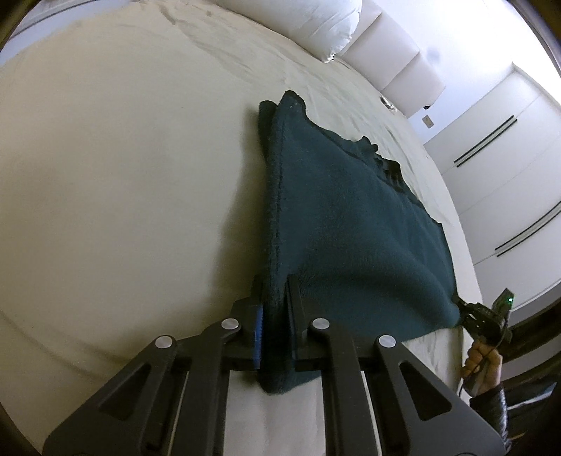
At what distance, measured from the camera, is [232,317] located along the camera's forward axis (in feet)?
0.267

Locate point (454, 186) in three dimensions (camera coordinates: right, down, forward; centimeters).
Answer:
(204.7, -49.2, 182.8)

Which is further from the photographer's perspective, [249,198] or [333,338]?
[249,198]

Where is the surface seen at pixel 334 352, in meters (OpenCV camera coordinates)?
(0.019, 0.039, 0.060)

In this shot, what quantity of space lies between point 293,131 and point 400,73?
1977mm

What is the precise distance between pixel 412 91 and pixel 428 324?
2.150 metres

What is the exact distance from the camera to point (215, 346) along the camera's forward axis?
0.208ft

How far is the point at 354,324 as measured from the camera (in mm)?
145

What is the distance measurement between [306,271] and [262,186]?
7.7 centimetres

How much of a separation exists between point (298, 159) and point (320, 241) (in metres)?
0.078

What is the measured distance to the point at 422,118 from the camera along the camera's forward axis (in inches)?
71.48

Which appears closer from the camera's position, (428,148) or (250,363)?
(250,363)

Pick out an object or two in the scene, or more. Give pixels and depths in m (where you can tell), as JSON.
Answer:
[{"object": "cream bed sheet", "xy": [123, 158]}, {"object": "dark teal fleece garment", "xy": [351, 218], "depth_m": 0.186}, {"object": "padded white headboard", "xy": [396, 60]}]

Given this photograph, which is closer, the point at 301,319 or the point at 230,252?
the point at 301,319

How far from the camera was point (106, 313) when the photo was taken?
0.076 metres

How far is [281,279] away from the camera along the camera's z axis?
117mm

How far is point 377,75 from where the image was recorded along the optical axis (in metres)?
1.306

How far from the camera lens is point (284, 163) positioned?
174 mm
